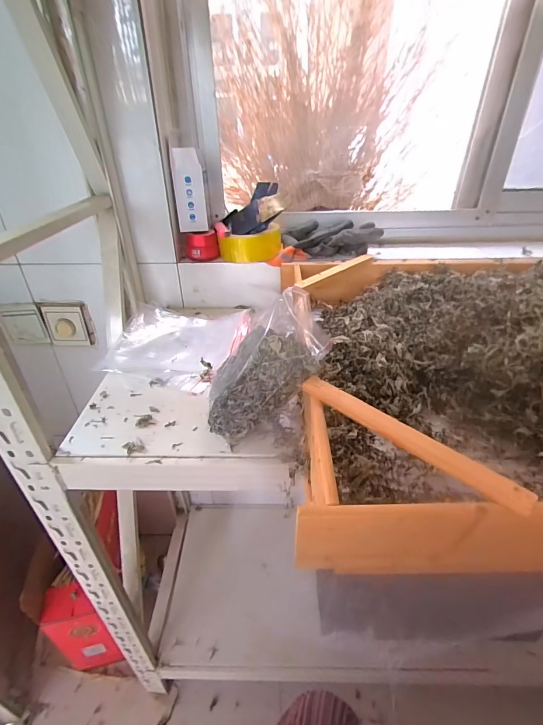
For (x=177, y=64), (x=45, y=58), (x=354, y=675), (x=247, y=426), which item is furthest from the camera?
(x=354, y=675)

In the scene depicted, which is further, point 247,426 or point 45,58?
point 45,58

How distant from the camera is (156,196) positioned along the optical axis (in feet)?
2.292

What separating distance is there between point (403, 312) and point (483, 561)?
14.64 inches

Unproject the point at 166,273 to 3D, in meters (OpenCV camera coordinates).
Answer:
(-0.224, -0.190, 0.773)

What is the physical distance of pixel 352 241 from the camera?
686 millimetres

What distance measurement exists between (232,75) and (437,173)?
1.652ft

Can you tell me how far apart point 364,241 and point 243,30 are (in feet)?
1.733

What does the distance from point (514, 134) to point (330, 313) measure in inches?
19.11

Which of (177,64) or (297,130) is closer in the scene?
(177,64)

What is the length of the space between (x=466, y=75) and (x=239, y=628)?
4.266 ft

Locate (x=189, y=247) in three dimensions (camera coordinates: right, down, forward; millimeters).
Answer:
(-158, -221, 699)

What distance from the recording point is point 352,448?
389 mm

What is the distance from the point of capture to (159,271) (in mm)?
753

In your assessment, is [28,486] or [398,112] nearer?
[28,486]

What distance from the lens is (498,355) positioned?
0.410m

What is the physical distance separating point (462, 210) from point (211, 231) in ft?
1.677

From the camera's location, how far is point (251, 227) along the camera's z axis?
0.669 metres

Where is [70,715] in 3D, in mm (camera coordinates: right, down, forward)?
(-452, 793, 803)

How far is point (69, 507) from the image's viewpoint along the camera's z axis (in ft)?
1.490

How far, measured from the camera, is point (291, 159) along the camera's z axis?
34.65 inches

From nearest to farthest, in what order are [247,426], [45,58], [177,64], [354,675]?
[247,426] < [45,58] < [177,64] < [354,675]

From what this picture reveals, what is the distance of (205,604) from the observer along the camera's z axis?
88.1 cm
